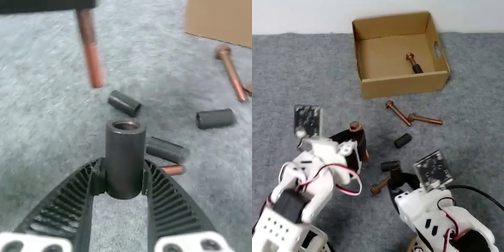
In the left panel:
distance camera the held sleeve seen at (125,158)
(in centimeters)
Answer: 11.6 cm
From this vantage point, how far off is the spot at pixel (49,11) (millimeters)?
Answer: 132 mm
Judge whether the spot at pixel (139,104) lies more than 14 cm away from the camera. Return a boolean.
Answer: true
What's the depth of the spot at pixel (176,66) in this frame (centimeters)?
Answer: 28.9 cm
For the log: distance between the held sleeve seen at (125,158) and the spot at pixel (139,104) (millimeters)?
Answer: 147 mm
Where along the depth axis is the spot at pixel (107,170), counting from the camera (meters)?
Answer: 0.123 m
